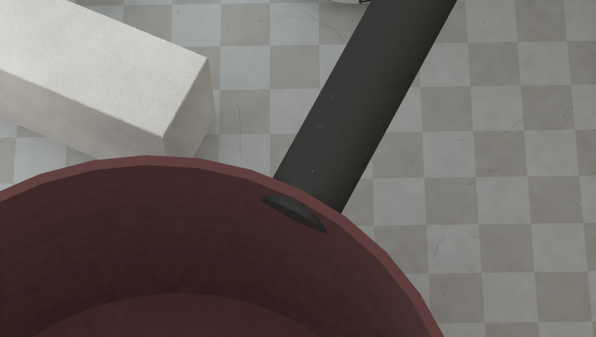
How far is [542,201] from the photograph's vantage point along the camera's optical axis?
546mm

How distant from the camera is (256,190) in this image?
0.450 metres

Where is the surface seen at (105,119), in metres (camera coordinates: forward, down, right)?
(0.520, -0.016, -0.061)

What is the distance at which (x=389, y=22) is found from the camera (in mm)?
455

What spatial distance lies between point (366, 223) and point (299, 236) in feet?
0.270

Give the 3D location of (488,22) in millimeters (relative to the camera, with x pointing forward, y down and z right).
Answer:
(576, -52, 67)

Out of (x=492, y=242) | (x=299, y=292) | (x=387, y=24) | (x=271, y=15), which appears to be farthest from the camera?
(x=271, y=15)

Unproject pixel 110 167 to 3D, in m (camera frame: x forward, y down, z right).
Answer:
(0.448, 0.000, -0.051)

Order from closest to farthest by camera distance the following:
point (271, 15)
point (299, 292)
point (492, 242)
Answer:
1. point (299, 292)
2. point (492, 242)
3. point (271, 15)

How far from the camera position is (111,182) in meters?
0.456

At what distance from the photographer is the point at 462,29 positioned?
0.574 m

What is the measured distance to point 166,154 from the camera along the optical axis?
0.524m

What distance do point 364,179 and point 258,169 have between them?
1.41 inches

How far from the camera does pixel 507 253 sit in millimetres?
538

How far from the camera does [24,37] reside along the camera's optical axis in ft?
1.734

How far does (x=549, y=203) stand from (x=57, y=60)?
6.65 inches

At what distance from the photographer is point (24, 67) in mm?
524

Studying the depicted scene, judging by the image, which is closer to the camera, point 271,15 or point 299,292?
point 299,292

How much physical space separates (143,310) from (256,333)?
3.8 cm

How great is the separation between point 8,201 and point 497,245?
173 millimetres

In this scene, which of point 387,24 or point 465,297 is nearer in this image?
point 387,24

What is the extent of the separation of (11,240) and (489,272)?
0.161 m
